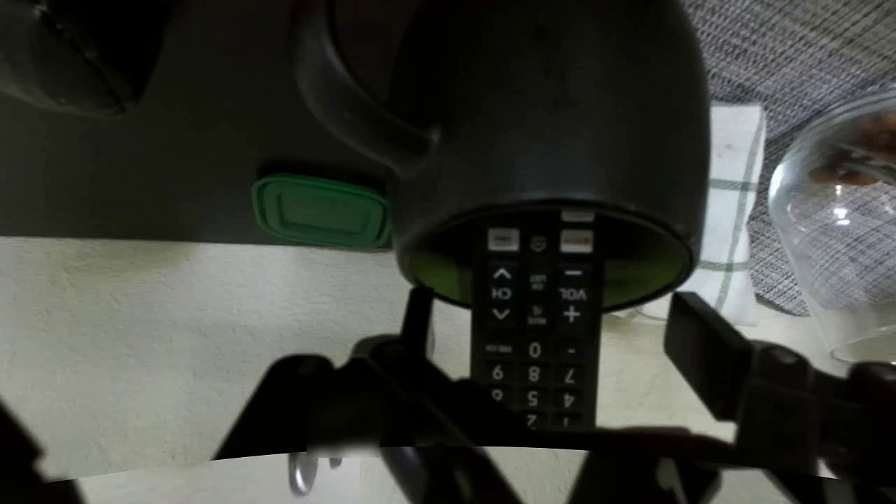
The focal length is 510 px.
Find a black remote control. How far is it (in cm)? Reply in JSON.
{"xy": [540, 257], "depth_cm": 15.0}
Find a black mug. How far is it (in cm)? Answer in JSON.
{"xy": [542, 117], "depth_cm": 10.7}
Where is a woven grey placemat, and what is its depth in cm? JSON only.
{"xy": [798, 54], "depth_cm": 20.8}
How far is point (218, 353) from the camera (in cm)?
38.5
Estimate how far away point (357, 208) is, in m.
0.341
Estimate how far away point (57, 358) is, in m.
0.385
